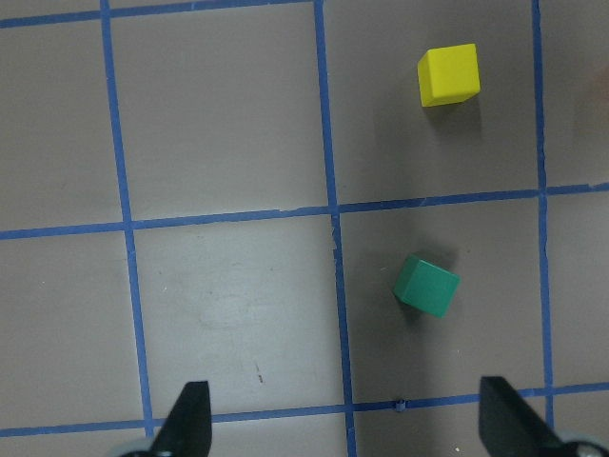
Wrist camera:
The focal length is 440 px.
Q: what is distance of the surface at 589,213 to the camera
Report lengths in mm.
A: The surface at 589,213 appears at a camera distance of 509 millimeters.
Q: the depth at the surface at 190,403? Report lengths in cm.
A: The distance between the lens and the surface at 190,403 is 12.9 centimeters.
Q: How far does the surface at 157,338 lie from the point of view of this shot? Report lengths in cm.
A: The depth of the surface at 157,338 is 51.9 centimeters.
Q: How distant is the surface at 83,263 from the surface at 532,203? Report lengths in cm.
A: The estimated distance from the surface at 83,263 to the surface at 532,203 is 52.4 centimeters.
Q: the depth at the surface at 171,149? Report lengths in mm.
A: The z-distance from the camera to the surface at 171,149 is 503 millimeters.
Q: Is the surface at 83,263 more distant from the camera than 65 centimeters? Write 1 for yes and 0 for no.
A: 0
